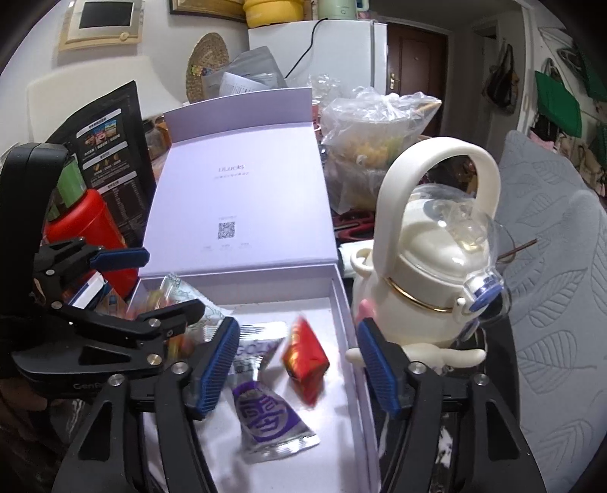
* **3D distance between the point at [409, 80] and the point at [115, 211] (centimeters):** 377.9
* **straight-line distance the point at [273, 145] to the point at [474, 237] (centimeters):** 26.2
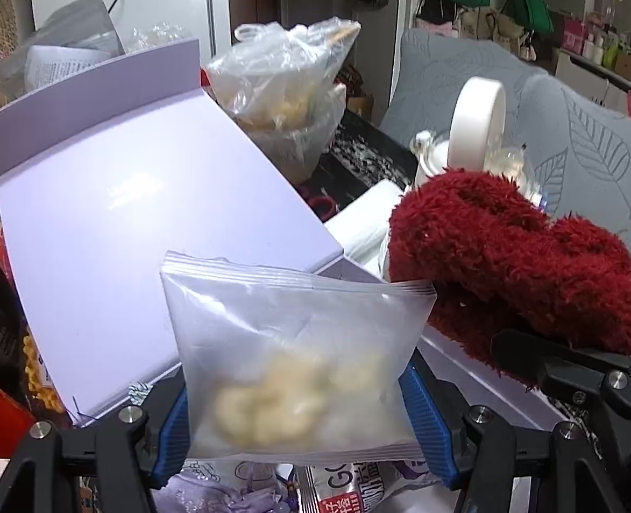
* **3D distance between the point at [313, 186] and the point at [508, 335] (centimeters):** 35.8
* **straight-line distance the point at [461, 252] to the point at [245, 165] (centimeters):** 20.6
